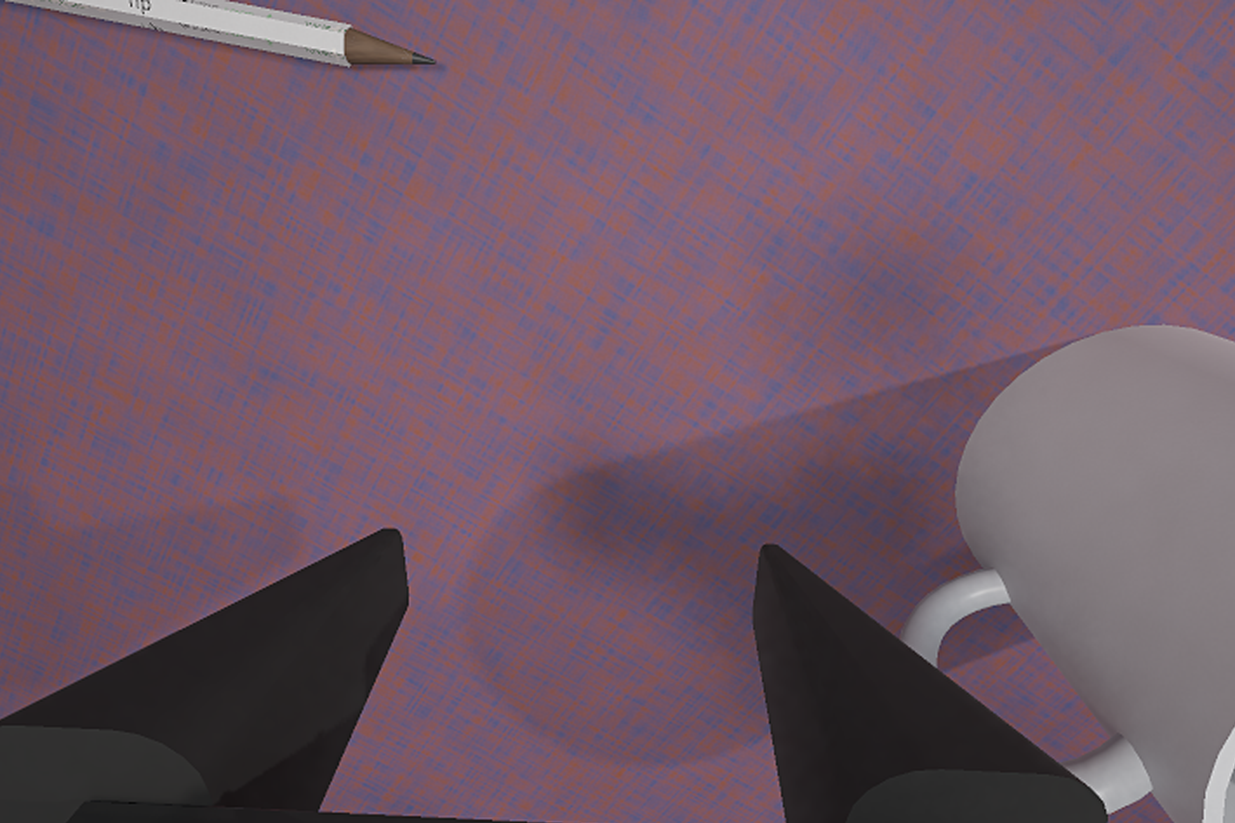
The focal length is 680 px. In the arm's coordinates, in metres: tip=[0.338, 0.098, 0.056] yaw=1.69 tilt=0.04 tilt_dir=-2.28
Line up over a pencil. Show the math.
Pencil: at (246, 28)
Spot straight below the gripper: (616, 406)
Offset right in the picture ≈ -0.090 m
Offset up in the picture ≈ 0.094 m
Picture right, in the arm's axes = (cos(yaw), sin(yaw)) = (cos(1.69), sin(1.69)) = (-0.119, 0.993)
Picture up, in the arm's axes = (-sin(yaw), cos(yaw)) = (-0.993, -0.119)
Move = offset right · picture right + offset up · picture up = -0.090 · (-0.119, 0.993) + 0.094 · (-0.993, -0.119) = (-0.083, -0.101) m
Target = tip + move = (0.338, 0.098) + (-0.083, -0.101) = (0.255, -0.003) m
Distance to move = √((-0.083)² + (-0.101)²) = 0.131 m
Lined up before the move (within 0.02 m)? 0.131 ≥ 0.02, so no
